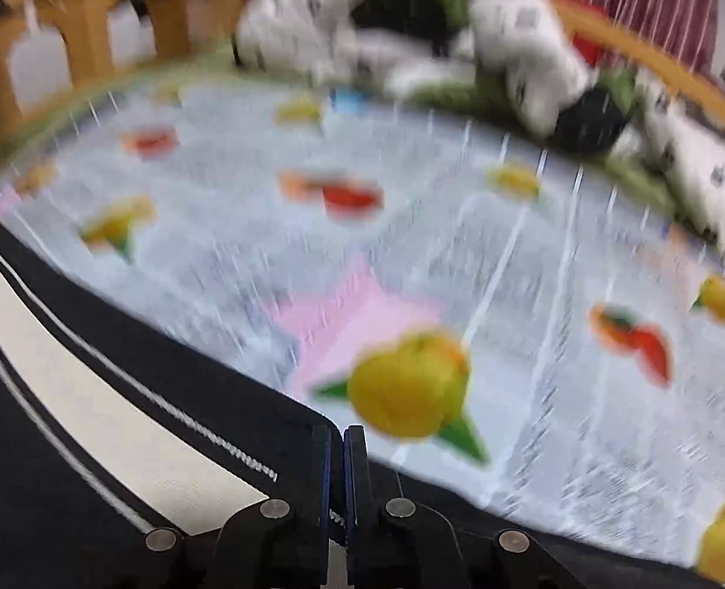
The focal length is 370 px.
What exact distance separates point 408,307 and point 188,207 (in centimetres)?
17.6

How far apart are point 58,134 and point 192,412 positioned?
21.75 inches

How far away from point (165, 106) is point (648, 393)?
1.987ft

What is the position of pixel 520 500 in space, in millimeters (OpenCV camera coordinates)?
(70, 86, 129)

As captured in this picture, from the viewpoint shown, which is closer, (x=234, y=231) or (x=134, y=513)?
(x=134, y=513)

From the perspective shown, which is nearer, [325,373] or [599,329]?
[325,373]

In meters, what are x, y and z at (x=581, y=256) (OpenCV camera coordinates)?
(0.172, -0.035, 0.251)

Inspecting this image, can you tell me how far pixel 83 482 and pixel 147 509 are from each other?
0.03m

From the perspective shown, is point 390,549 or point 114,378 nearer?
point 390,549

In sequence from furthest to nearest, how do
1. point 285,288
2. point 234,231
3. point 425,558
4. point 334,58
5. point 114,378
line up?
point 334,58
point 234,231
point 285,288
point 114,378
point 425,558

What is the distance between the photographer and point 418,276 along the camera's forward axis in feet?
0.70

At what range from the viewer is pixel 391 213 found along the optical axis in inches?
10.04

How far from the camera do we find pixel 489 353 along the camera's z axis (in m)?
0.18

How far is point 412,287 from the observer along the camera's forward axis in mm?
206

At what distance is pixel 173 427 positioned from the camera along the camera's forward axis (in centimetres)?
12.5

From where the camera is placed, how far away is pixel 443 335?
0.609 feet

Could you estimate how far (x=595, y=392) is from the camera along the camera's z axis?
16.9 cm

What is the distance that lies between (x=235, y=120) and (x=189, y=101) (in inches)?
5.09

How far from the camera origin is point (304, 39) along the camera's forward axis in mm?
465

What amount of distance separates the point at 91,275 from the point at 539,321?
0.29 meters

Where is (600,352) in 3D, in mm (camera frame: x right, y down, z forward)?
(148, 30, 189)

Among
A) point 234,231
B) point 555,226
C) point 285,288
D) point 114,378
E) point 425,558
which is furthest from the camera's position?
point 555,226

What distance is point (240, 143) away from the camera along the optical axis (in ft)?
1.06
